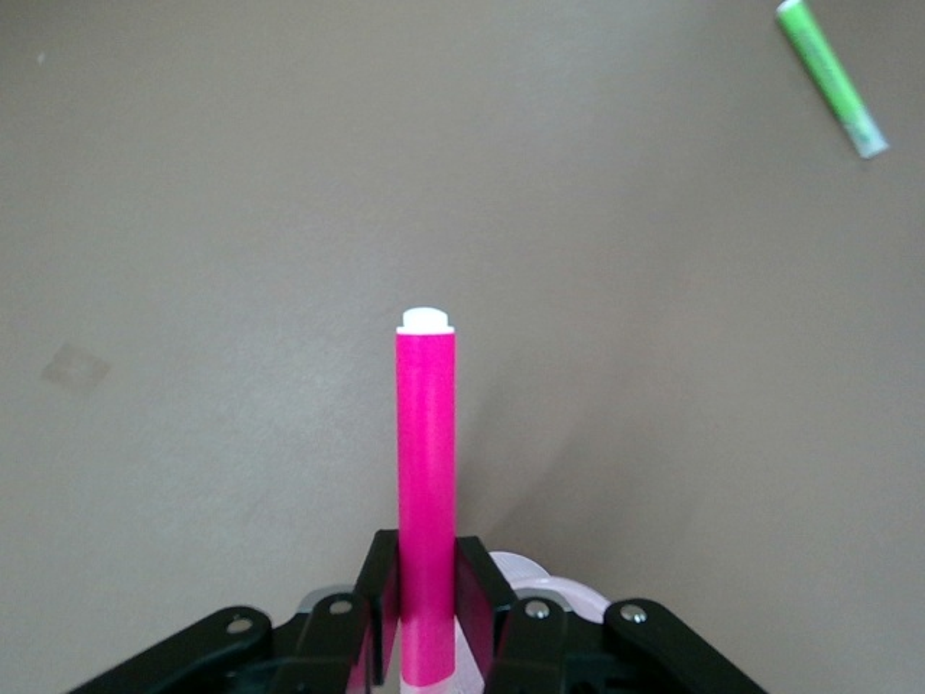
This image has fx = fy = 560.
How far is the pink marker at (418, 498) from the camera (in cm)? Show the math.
Real size ~ 1.3 cm
Edge pixels: (399, 498), (454, 498)
Size in pixels = 454 - 399 = 55 px
Distance = focal length * real size / size in pixels = 560 * 1.3 / 55 = 13.2 cm
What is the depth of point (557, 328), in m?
0.348
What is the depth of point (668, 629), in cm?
10.4
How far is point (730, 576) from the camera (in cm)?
33.4
